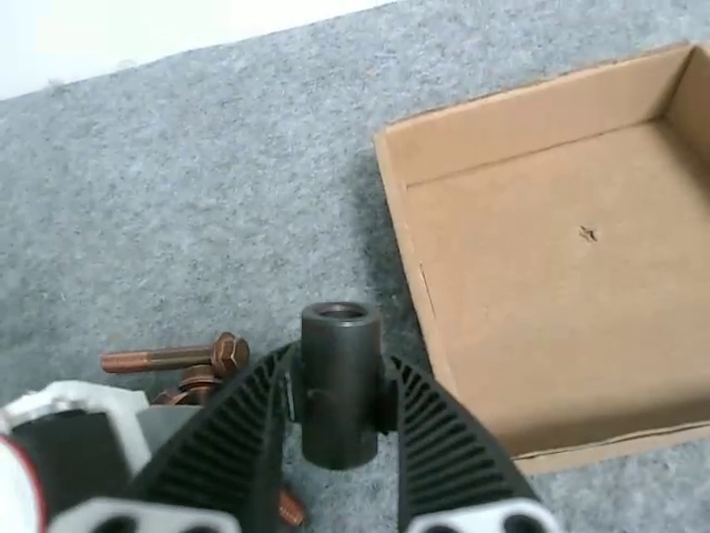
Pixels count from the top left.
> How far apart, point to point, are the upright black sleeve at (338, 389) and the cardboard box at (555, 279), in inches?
5.5 inches
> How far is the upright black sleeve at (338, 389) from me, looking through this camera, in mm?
106 millimeters
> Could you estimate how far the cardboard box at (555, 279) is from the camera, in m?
0.215 meters
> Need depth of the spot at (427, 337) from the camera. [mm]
171 millimeters
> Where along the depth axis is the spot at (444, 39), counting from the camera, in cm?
32.3 centimeters
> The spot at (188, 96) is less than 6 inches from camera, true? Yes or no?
no
